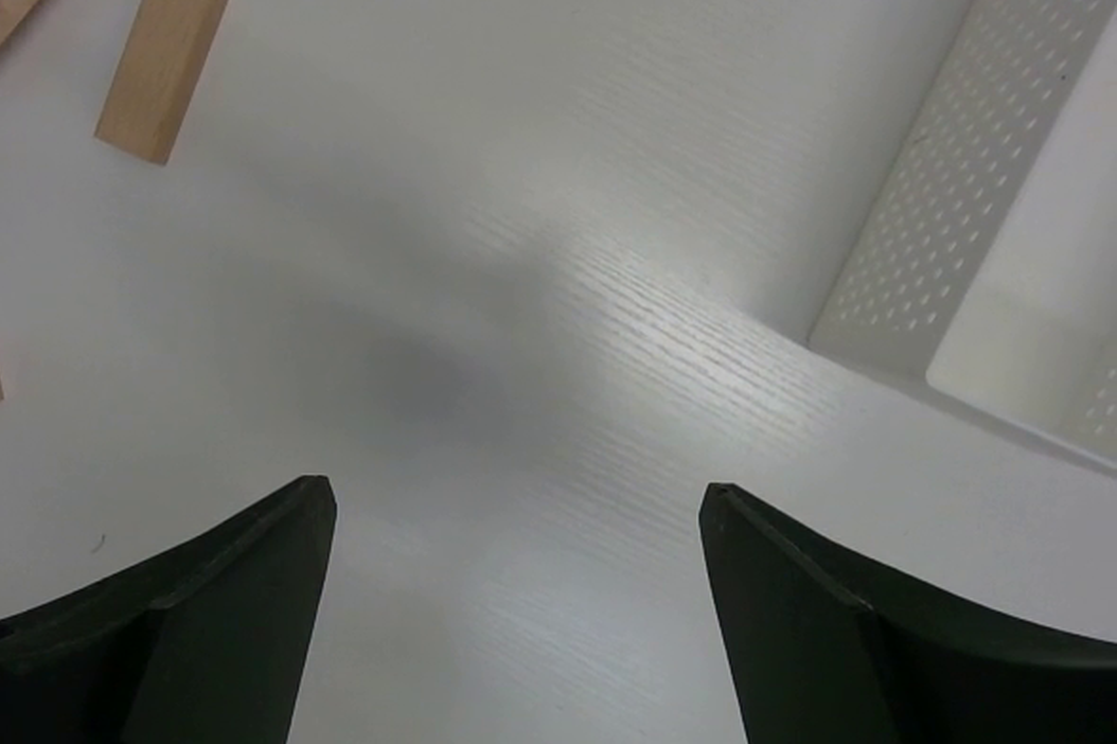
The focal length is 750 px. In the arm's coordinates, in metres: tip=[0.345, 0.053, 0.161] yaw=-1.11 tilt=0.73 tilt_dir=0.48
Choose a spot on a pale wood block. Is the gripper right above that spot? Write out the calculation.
Pale wood block: at (180, 10)
Where the gripper would land: (521, 393)
Offset right in the picture ≈ -0.131 m
Offset up in the picture ≈ 0.152 m
Picture right, in the arm's axes = (cos(yaw), sin(yaw)) = (cos(-1.11), sin(-1.11)) = (0.445, -0.896)
Picture up, in the arm's axes = (-sin(yaw), cos(yaw)) = (0.896, 0.445)
Move = offset right × picture right + offset up × picture up = -0.131 × (0.445, -0.896) + 0.152 × (0.896, 0.445) = (0.078, 0.185) m
New position = tip + move = (0.345, 0.053) + (0.078, 0.185) = (0.423, 0.238) m
Distance to move = √(0.078² + 0.185²) = 0.201 m
Lined up (within 0.02 m)? 0.201 ≥ 0.02, so no
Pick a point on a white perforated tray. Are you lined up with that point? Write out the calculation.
White perforated tray: at (1030, 328)
Where the gripper would land: (521, 393)
Offset right in the picture ≈ 0.218 m
Offset up in the picture ≈ 0.027 m
Picture right, in the arm's axes = (cos(yaw), sin(yaw)) = (cos(-1.11), sin(-1.11)) = (0.445, -0.896)
Picture up, in the arm's axes = (-sin(yaw), cos(yaw)) = (0.896, 0.445)
Move = offset right × picture right + offset up × picture up = 0.218 × (0.445, -0.896) + 0.027 × (0.896, 0.445) = (0.121, -0.183) m
New position = tip + move = (0.345, 0.053) + (0.121, -0.183) = (0.466, -0.130) m
Distance to move = √(0.121² + (-0.183)²) = 0.219 m
Lined up (within 0.02 m)? 0.219 ≥ 0.02, so no
